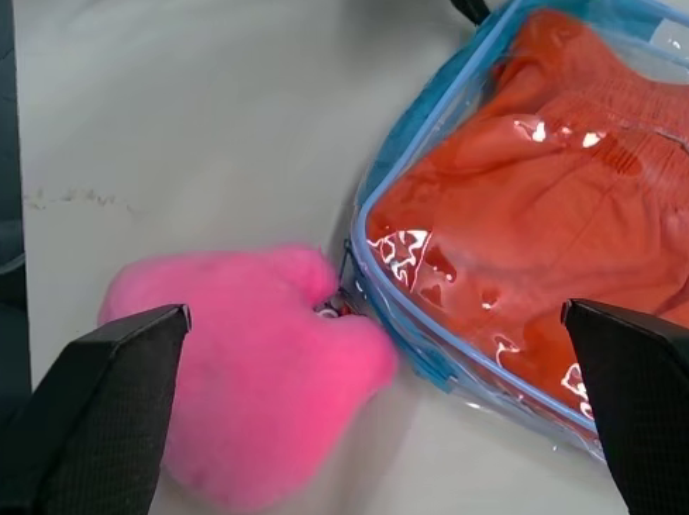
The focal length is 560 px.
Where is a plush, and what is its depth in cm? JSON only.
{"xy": [276, 377], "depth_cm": 17.0}
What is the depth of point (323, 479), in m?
0.210
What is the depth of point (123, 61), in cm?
30.4
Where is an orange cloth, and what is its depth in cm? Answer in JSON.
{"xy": [599, 182], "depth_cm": 24.3}
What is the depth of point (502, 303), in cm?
21.8
